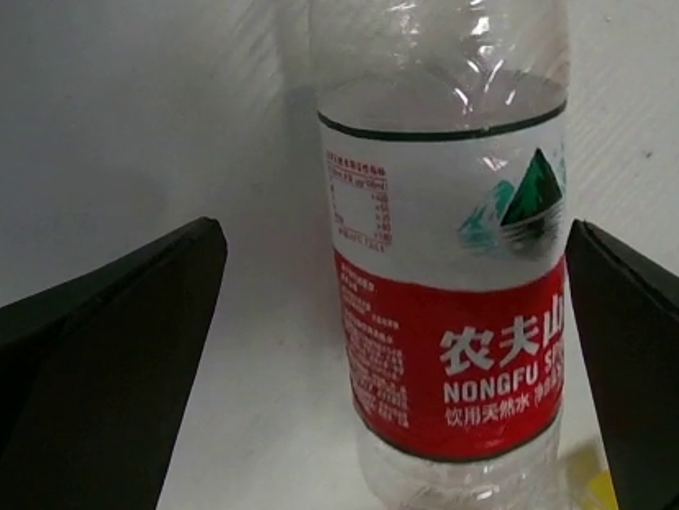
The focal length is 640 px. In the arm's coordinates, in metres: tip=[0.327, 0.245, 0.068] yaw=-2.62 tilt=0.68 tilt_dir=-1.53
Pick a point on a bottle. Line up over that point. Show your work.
Bottle: at (440, 40)
Spot straight below the gripper: (393, 232)
Gap right in the picture: about 0.032 m
Gap up in the picture: about 0.037 m
Picture right, in the arm's axes = (cos(yaw), sin(yaw)) = (cos(-2.62), sin(-2.62)) = (-0.867, -0.498)
Picture up, in the arm's axes = (-sin(yaw), cos(yaw)) = (0.498, -0.867)
Move = gap right * picture right + gap up * picture up = 0.032 * (-0.867, -0.498) + 0.037 * (0.498, -0.867) = (-0.009, -0.048) m
Target = tip + move = (0.327, 0.245) + (-0.009, -0.048) = (0.318, 0.197) m
Distance to move = sqrt((-0.009)^2 + (-0.048)^2) = 0.049 m
Lined up to begin with (within 0.02 m)? 0.049 >= 0.02, so no
